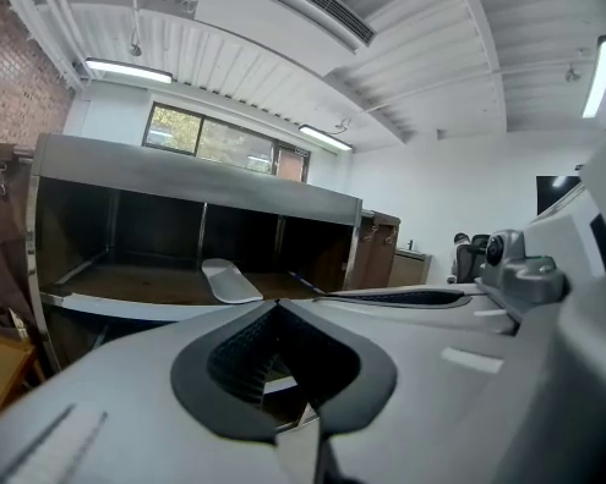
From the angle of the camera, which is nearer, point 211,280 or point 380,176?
point 211,280

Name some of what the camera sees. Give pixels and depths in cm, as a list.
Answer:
- slipper (230, 280): 47.9 cm

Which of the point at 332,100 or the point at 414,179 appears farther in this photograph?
the point at 414,179

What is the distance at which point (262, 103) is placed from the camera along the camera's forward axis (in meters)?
2.69

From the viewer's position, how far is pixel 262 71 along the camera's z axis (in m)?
1.86

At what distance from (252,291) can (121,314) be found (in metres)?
0.30

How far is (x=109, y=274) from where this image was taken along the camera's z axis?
1.096ft

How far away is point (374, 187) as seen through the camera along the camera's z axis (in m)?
3.77

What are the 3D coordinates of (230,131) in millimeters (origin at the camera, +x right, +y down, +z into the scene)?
(-1386, -2176, 3030)

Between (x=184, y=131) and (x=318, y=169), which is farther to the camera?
(x=318, y=169)

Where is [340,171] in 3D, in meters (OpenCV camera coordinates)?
(0.979, -1.721, 4.383)

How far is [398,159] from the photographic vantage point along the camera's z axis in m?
3.36

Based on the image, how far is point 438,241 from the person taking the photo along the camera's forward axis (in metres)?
2.84

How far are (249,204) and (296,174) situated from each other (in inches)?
162.69

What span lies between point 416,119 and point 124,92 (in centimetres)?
498.6

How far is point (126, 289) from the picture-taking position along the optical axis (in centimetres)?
31.5

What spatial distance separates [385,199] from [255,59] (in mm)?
3316

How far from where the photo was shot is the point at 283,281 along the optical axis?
0.66m
